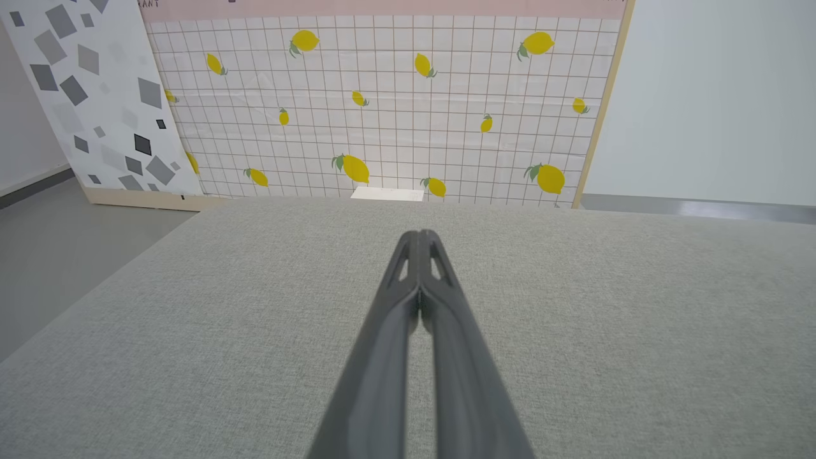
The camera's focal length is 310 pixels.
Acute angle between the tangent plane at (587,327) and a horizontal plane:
0°
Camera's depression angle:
34°
